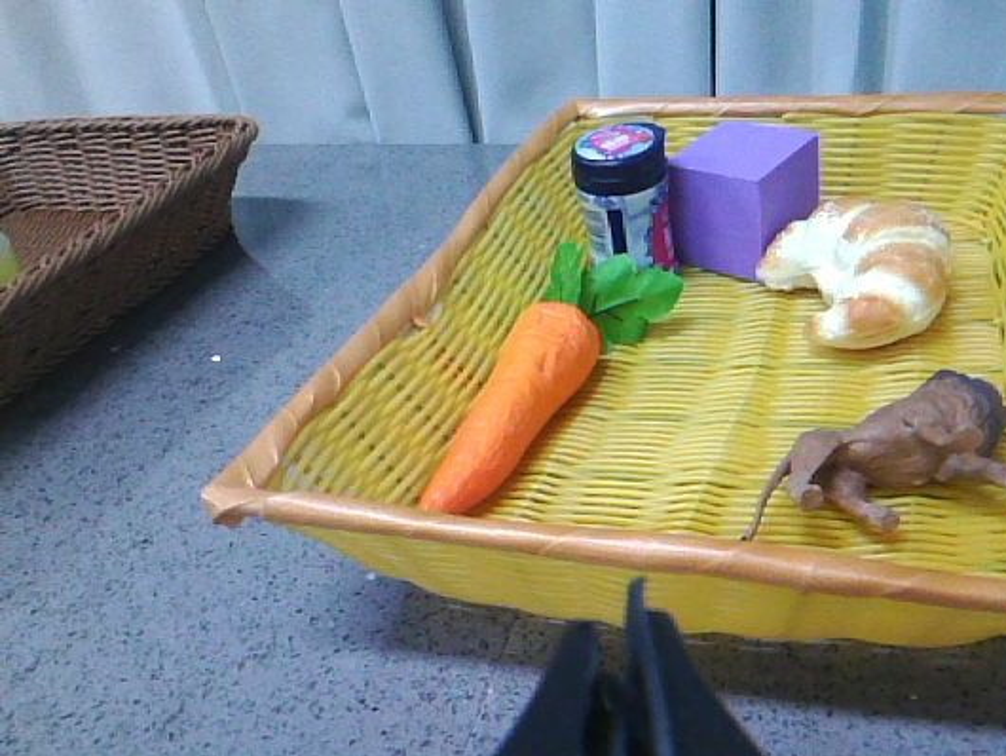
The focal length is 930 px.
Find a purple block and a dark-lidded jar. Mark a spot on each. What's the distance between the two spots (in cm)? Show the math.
Purple block: at (745, 181), depth ≈ 46.4 cm
Dark-lidded jar: at (617, 160), depth ≈ 45.1 cm
Offset in the image plane ≈ 6.4 cm
Depth offset = 46.4 − 45.1 = 1.3 cm
Total distance = √(offset in the image plane² + depth offset²) = √(6.4² + 1.3²) = 6.5 cm
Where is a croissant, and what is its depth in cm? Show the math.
Location: (875, 257)
Edge pixels: (758, 266), (947, 280)
Size in pixels = √((947 − 758)² + (280 − 266)²) = 190 px
Real size ≈ 9.4 cm
Depth = focal length × real size / size in pixels = 930 × 9.4 / 190 = 46.0 cm
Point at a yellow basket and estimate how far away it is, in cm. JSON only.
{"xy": [642, 483], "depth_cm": 37.3}
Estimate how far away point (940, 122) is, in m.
0.528
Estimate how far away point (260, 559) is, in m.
0.370
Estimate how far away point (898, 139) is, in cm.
53.7
